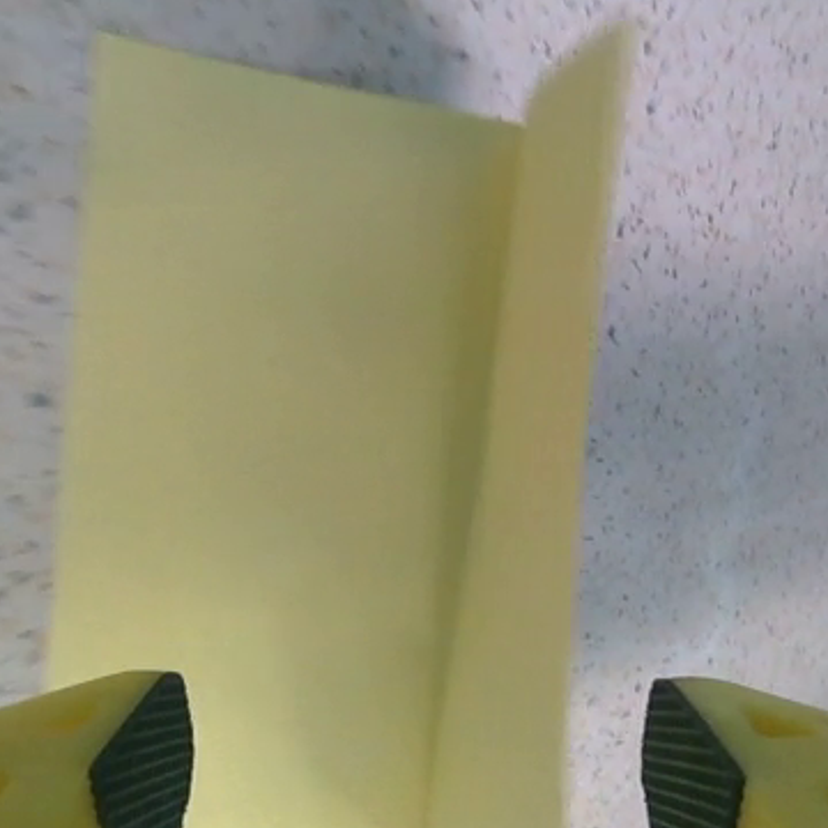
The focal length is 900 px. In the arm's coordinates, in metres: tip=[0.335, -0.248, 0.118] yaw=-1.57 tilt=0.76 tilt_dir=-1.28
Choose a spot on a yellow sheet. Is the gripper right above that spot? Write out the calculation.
Yellow sheet: at (341, 286)
Going straight down, the gripper lands at: (42, 452)
Error right in the image ≈ 0.071 m
Error up in the image ≈ 0.024 m
Image right, in the arm's axes = (cos(yaw), sin(yaw)) = (cos(-1.57), sin(-1.57)) = (0.001, -1.000)
Image up, in the arm's axes = (-sin(yaw), cos(yaw)) = (1.000, 0.001)
Move = error right * image right + error up * image up = 0.071 * (0.001, -1.000) + 0.024 * (1.000, 0.001) = (0.024, -0.071) m
Goal = tip + move = (0.335, -0.248) + (0.024, -0.071) = (0.359, -0.319) m
Distance to move = sqrt(0.024^2 + (-0.071)^2) = 0.075 m
Lined up (within 0.02 m)? 0.075 >= 0.02, so no
